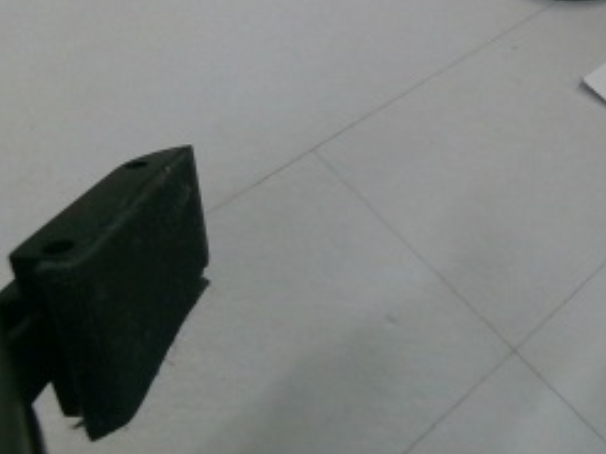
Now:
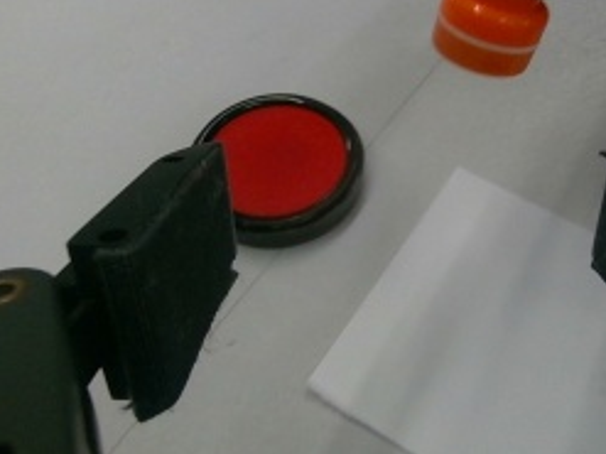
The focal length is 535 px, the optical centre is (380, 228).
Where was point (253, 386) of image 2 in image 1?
[532, 76]
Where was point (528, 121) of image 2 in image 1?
out of view
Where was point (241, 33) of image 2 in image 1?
out of view
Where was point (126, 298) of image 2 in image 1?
on the gripper
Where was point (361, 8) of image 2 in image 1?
out of view
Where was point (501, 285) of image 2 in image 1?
out of view
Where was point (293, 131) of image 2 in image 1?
out of view
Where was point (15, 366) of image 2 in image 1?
on the gripper
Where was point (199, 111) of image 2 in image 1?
out of view
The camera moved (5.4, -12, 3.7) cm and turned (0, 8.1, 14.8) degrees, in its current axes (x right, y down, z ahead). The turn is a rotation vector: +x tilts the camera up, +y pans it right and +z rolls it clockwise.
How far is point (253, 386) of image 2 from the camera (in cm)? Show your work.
In image 1: (532, 76)
Lens distortion: small
With the camera's turn undone = (532, 76) rotated by (0, -8.1, -14.8) degrees = (411, 56)
Disparity in y = 56 - 386 = -330 px
Pixels from centre = 56 - 228 = -172 px
Depth = (focal length × move down - pixels from centre × move ahead) / disparity = (535 × (-12) - (-172) × 3.7) / (-330) = (-6420 - (-636.4)) / (-330) = -5783.6 / (-330) = 17.5 cm
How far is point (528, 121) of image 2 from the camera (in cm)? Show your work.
In image 1: out of view, so can't triangulate
Estimated depth ≈ 23.7 cm
